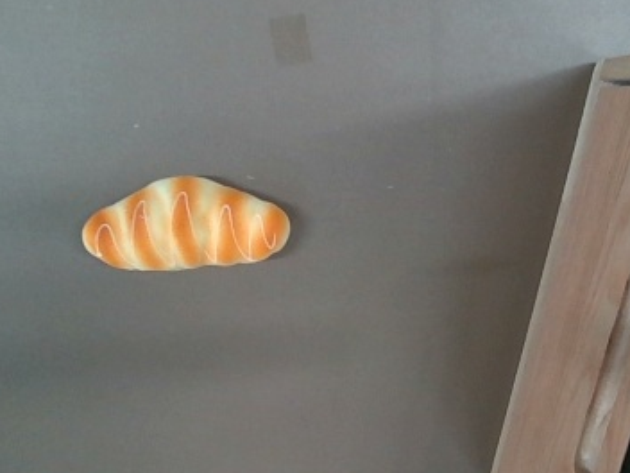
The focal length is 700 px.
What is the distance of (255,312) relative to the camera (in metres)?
0.51

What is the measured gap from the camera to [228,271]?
1.662ft

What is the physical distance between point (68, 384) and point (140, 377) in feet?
0.18

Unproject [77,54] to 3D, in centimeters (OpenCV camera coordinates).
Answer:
(-15.3, -11.7, 48.8)

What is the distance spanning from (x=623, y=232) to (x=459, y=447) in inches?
9.25

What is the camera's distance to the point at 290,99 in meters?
0.48

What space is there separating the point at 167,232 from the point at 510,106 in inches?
9.65

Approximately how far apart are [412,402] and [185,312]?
0.18 meters

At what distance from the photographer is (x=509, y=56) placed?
469mm

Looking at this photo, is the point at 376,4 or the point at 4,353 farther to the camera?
the point at 4,353

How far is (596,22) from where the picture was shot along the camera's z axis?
46.2cm

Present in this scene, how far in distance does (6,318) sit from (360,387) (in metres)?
0.26

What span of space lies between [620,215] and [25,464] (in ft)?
1.54

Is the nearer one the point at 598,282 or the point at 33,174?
the point at 598,282

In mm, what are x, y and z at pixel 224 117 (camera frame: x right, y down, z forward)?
(-59, -79, 489)

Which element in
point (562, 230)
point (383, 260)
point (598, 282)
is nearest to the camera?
point (598, 282)

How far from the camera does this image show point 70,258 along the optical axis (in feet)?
1.68

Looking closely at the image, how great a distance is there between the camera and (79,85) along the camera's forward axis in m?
0.49

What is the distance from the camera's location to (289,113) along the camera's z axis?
48.5 centimetres

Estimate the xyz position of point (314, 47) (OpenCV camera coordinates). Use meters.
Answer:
(0.001, -0.123, 0.477)

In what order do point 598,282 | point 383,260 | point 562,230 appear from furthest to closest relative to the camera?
point 383,260 > point 562,230 > point 598,282

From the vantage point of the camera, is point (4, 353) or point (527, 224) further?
point (4, 353)

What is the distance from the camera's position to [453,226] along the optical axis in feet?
1.61
